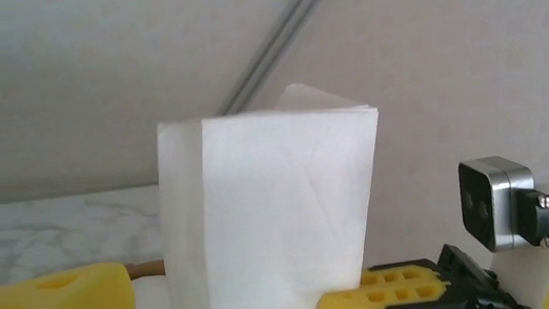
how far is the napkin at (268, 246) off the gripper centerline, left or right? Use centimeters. That's 2.8 cm to the left.
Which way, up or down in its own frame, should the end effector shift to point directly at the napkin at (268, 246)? Go down.
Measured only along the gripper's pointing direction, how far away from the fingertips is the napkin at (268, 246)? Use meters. I'd say 0.056 m.
